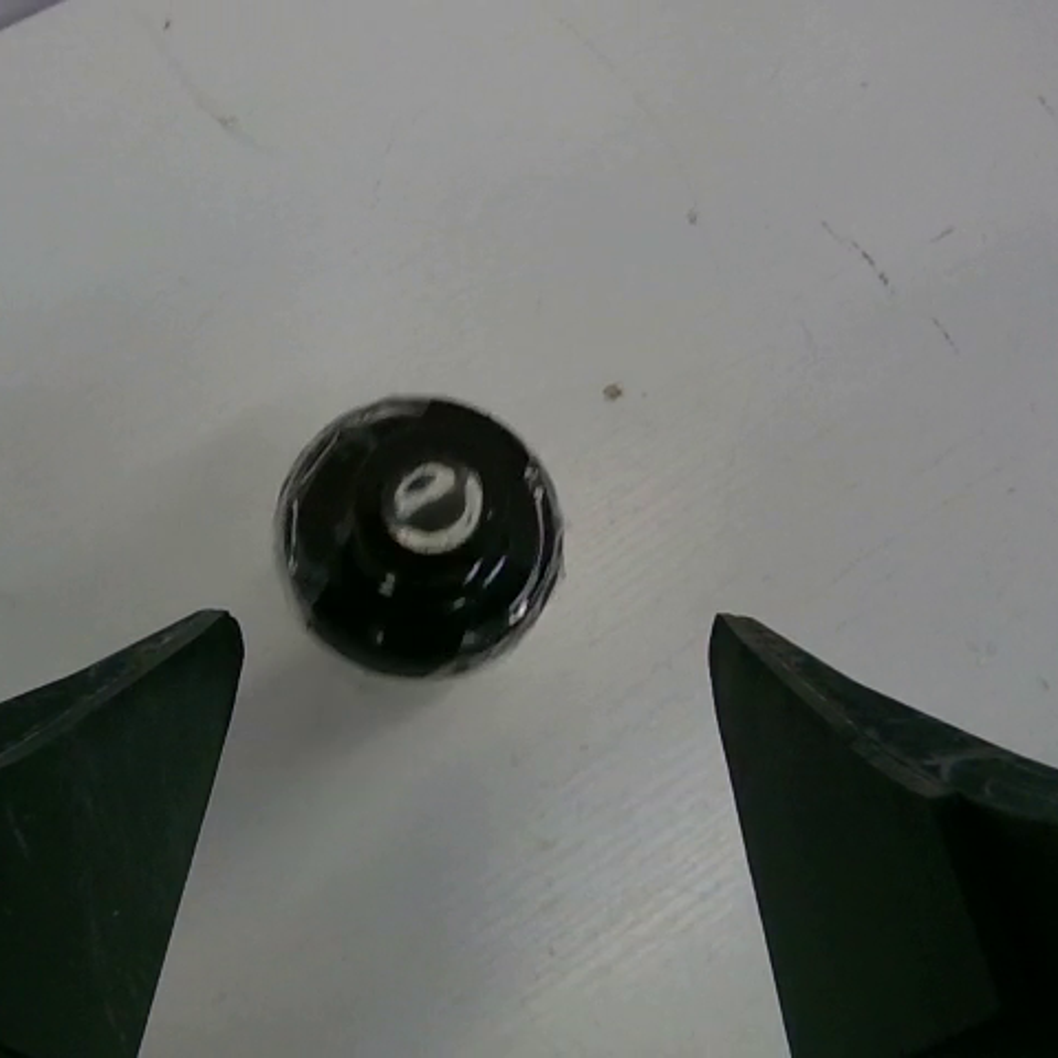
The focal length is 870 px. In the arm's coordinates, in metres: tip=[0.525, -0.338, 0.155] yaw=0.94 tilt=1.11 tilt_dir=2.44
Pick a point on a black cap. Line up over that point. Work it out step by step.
Black cap: at (424, 536)
Going straight down, the gripper lands at: (462, 644)
Error right in the picture: about -0.008 m
Error up in the picture: about 0.015 m
Picture right, in the arm's axes = (cos(yaw), sin(yaw)) = (cos(0.94), sin(0.94)) = (0.590, 0.808)
Picture up, in the arm's axes = (-sin(yaw), cos(yaw)) = (-0.808, 0.590)
Move = error right * picture right + error up * picture up = -0.008 * (0.590, 0.808) + 0.015 * (-0.808, 0.590) = (-0.017, 0.002) m
Target = tip + move = (0.525, -0.338) + (-0.017, 0.002) = (0.508, -0.336) m
Distance to move = sqrt((-0.017)^2 + 0.002^2) = 0.017 m
Lined up to begin with (within 0.02 m)? 0.017 < 0.02, so yes
